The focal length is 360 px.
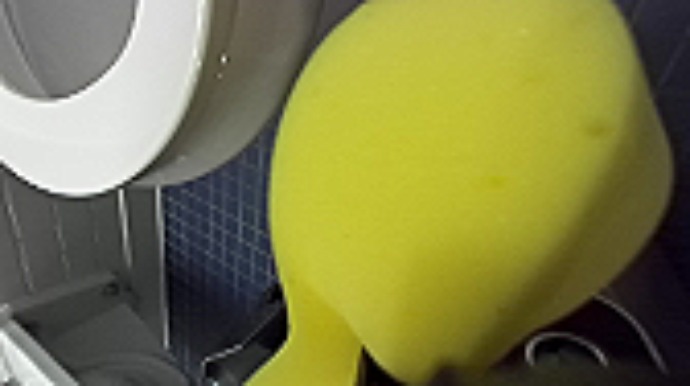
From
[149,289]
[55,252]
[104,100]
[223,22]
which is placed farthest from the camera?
[149,289]

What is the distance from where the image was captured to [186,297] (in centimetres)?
114.9

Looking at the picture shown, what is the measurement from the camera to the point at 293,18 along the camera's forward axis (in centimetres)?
17.7

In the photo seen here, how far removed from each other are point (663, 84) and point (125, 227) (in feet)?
3.755

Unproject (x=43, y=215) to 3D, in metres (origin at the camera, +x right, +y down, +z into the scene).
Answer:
(-0.664, 0.044, 0.809)

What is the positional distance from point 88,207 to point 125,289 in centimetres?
27.8

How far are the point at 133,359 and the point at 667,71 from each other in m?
1.137

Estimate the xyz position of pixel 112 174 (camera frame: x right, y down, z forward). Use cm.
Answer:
(-14.3, -1.4, 22.9)

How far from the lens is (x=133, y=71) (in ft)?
0.605

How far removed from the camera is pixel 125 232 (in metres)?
0.998

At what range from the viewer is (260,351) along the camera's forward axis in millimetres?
551

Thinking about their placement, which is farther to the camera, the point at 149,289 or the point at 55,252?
the point at 149,289

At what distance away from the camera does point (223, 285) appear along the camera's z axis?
1017 mm

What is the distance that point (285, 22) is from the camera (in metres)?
0.175

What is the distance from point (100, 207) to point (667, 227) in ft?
3.676

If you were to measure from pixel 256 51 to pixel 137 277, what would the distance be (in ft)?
3.611

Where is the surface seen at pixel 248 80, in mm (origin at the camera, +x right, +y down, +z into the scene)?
(-45, -61, 187)

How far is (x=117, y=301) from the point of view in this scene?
1.015 meters

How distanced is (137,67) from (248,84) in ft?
0.183

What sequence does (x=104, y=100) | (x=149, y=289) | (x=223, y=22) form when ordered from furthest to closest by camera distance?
(x=149, y=289), (x=104, y=100), (x=223, y=22)

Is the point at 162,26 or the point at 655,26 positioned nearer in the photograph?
the point at 162,26

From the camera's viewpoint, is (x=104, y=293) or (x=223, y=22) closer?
(x=223, y=22)

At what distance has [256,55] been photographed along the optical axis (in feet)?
0.584
